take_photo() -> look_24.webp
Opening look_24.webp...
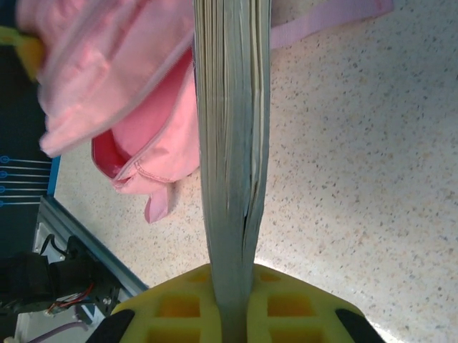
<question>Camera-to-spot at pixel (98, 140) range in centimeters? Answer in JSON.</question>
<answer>{"estimate_cm": 37.7}</answer>
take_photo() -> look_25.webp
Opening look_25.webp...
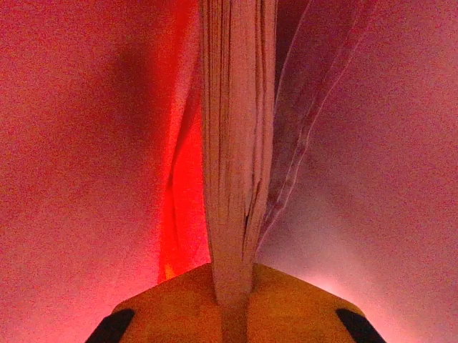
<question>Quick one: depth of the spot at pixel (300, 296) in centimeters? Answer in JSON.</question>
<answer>{"estimate_cm": 7.0}</answer>
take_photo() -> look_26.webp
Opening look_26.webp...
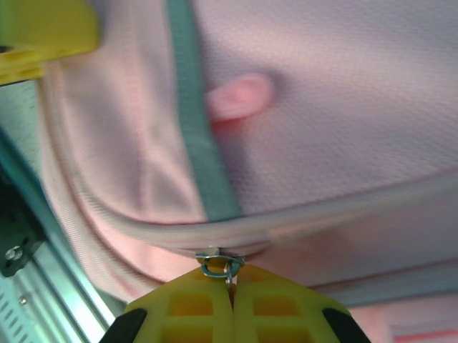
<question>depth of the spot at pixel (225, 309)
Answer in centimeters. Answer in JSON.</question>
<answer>{"estimate_cm": 6.3}</answer>
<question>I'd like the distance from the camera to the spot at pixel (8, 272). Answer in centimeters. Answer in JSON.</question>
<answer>{"estimate_cm": 30.0}</answer>
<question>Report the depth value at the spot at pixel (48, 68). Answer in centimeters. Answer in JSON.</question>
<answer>{"estimate_cm": 11.4}</answer>
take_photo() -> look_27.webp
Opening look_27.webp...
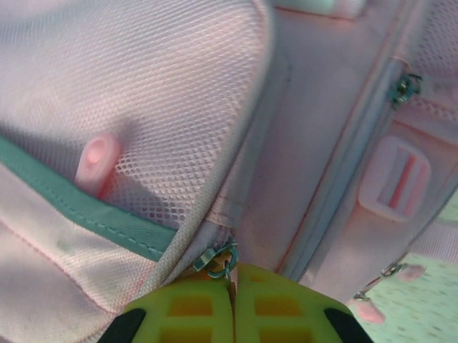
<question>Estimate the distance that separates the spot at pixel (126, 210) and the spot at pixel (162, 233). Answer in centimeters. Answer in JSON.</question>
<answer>{"estimate_cm": 1.6}</answer>
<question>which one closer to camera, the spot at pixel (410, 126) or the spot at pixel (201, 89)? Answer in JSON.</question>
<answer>{"estimate": "spot at pixel (201, 89)"}</answer>
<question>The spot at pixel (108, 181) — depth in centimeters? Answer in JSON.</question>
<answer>{"estimate_cm": 9.1}</answer>
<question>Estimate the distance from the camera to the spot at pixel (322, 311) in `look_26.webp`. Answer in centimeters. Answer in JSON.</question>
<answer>{"estimate_cm": 6.1}</answer>
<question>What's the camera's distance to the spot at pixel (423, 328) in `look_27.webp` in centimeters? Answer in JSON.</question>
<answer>{"estimate_cm": 18.8}</answer>
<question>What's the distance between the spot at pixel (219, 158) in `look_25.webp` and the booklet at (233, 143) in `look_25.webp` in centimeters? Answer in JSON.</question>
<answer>{"estimate_cm": 0.5}</answer>
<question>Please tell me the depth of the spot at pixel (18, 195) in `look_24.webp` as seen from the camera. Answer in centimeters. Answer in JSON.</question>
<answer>{"estimate_cm": 68.7}</answer>
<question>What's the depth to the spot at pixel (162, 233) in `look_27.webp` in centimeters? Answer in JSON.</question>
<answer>{"estimate_cm": 7.8}</answer>
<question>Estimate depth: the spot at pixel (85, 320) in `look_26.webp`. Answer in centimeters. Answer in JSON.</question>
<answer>{"estimate_cm": 27.2}</answer>
